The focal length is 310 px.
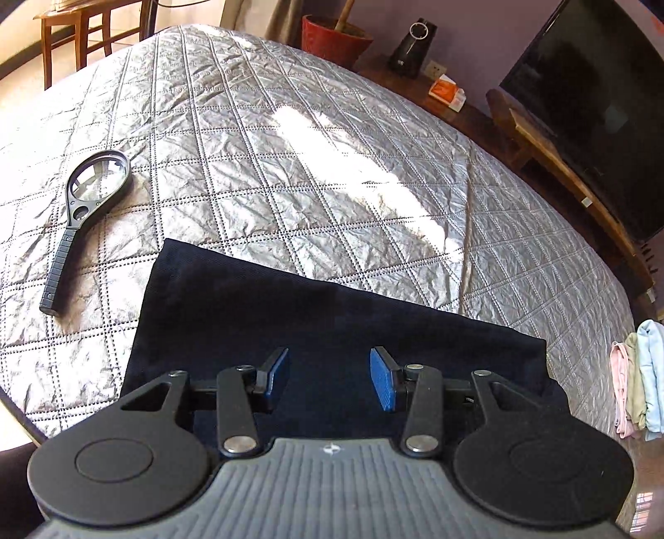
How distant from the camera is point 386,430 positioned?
0.20 m

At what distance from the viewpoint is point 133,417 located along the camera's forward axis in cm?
6.2

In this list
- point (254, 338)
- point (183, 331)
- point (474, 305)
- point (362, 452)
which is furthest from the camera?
point (474, 305)

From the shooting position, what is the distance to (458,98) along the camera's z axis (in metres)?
0.89

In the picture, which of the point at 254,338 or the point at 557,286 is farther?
the point at 557,286

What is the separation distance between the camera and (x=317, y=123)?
35.1 cm

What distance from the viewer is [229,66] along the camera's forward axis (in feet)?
1.20

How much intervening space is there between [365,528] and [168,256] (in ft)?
0.61

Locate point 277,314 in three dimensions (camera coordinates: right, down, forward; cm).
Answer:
(-3.5, 2.2, 20.4)

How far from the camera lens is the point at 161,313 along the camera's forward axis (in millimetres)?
171

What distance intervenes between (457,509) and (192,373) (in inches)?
6.70

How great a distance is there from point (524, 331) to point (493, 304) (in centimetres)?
5.6

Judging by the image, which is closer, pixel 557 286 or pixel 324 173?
pixel 324 173

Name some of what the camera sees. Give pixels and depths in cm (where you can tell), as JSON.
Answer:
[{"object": "bed", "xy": [332, 174], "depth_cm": 31.1}, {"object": "dark navy garment", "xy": [332, 328], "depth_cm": 21.7}, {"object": "black magnifying glass", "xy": [85, 216]}]

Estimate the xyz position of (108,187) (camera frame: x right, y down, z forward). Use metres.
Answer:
(-0.195, -0.083, 0.213)

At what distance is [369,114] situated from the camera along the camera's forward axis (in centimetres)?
41.0

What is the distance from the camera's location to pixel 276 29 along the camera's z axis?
82.4cm

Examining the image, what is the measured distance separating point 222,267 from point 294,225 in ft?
0.29
